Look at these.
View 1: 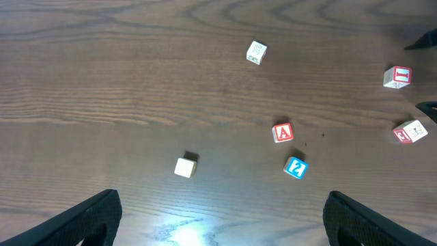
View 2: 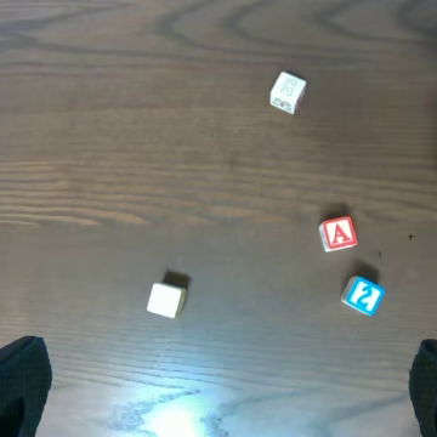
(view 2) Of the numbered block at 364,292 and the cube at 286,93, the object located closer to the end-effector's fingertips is the numbered block.
